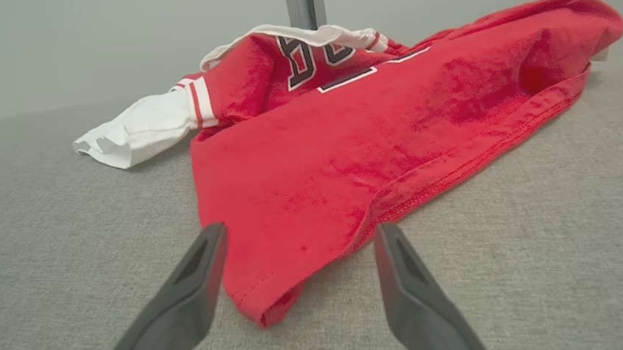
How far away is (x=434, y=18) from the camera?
65.0cm

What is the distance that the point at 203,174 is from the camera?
0.227 meters

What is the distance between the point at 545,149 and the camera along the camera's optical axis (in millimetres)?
219

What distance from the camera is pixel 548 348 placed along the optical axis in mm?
132

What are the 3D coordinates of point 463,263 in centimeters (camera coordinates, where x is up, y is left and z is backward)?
(-4.0, -6.7, -16.3)

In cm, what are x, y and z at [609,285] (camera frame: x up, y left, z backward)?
(-4.4, -11.9, -14.7)

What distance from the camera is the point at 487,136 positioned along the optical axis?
8.76 inches

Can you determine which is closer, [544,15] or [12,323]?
[12,323]

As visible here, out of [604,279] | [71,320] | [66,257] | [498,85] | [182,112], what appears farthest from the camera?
[182,112]

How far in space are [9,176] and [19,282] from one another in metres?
0.152

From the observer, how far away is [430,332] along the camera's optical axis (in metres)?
0.071

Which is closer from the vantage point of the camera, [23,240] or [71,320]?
[71,320]

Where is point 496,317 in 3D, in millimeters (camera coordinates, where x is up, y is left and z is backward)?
(-56, -72, -143)

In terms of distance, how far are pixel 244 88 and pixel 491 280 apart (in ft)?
0.669

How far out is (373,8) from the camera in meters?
0.652

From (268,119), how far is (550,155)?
0.169 metres

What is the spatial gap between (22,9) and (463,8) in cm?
83.1

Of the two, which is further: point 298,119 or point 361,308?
point 298,119

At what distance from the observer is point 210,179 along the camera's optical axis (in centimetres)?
22.1

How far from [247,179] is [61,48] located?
0.778m

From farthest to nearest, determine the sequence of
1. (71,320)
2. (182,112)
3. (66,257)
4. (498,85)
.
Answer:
(182,112) → (498,85) → (66,257) → (71,320)

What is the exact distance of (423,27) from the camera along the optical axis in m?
0.660

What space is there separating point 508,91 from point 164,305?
0.241 metres
